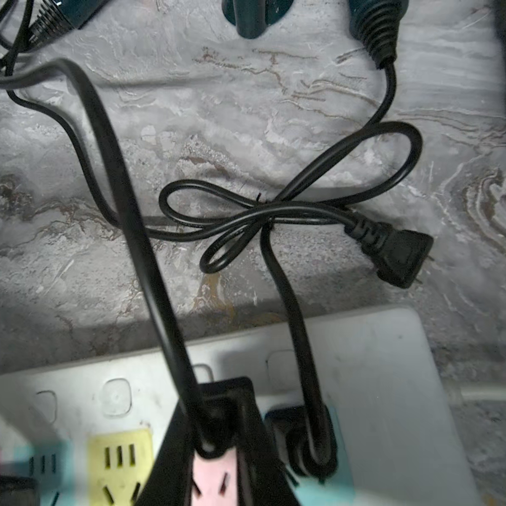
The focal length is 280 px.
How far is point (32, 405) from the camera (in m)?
0.15
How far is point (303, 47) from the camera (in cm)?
19.9
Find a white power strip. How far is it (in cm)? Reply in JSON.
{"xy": [38, 422], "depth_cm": 14.5}
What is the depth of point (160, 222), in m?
0.19
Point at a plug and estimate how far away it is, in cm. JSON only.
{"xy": [398, 250], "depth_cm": 13.4}
